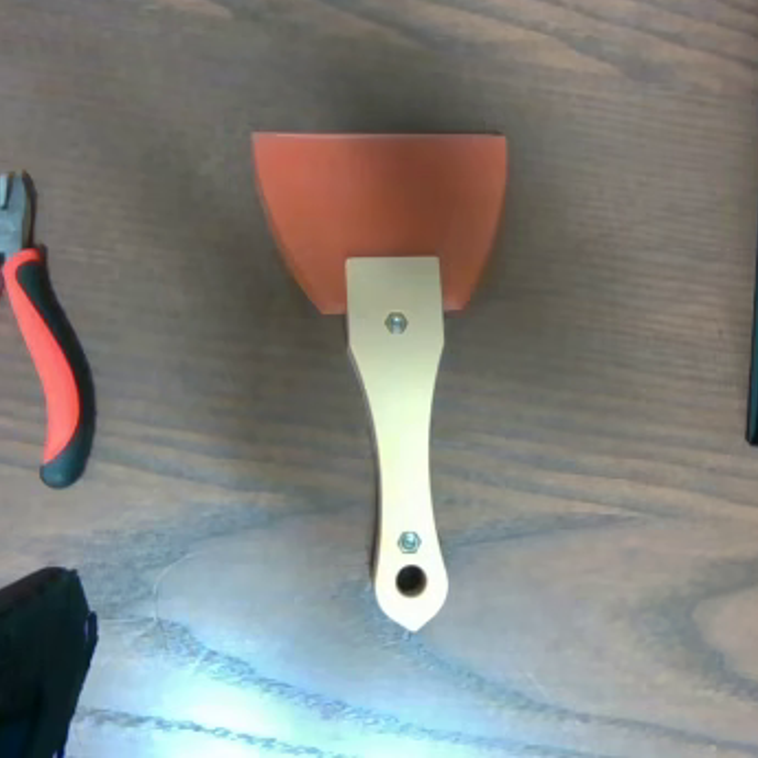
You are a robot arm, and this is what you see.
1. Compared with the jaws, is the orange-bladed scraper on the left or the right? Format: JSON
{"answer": "left"}
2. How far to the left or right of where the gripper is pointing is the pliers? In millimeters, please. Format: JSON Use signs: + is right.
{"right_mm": -146}
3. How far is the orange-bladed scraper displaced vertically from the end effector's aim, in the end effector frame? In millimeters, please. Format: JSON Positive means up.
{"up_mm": 10}
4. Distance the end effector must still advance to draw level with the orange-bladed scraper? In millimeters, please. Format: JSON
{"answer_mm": 193}
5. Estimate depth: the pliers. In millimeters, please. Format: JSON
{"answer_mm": 241}
